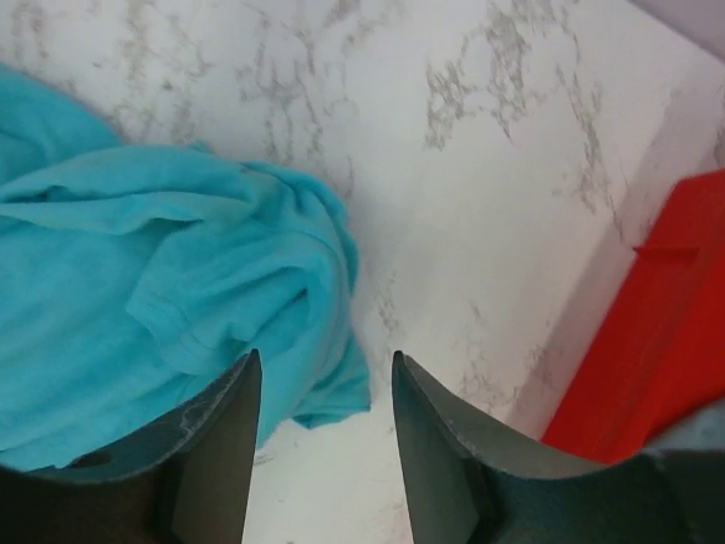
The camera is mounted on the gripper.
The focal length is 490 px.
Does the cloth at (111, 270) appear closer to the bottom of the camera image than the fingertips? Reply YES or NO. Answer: NO
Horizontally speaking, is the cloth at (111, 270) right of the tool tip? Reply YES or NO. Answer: NO
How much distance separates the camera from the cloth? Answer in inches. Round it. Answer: Roughly 9 in
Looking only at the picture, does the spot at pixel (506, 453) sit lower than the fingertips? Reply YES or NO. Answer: YES
